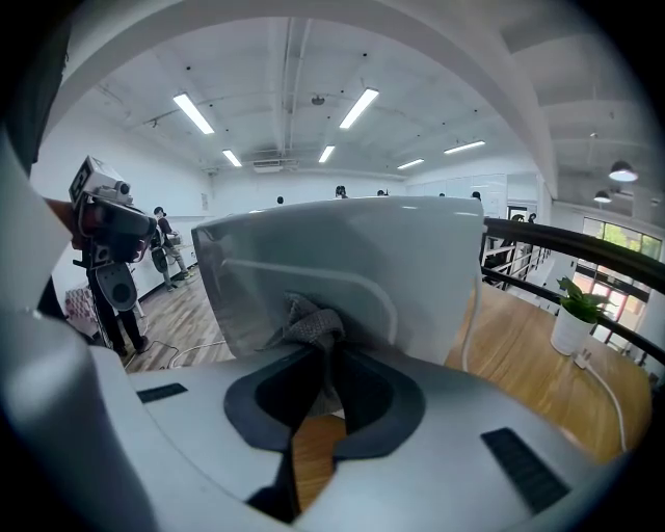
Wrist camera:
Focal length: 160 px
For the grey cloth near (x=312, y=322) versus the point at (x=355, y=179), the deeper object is the point at (x=355, y=179).
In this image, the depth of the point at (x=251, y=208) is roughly 16.5 feet.
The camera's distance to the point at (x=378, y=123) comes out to 10.7 feet.
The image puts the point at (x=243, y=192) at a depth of 15.9 feet.
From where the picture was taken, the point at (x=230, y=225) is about 0.5 feet away.
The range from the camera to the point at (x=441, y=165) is 13.9 feet.
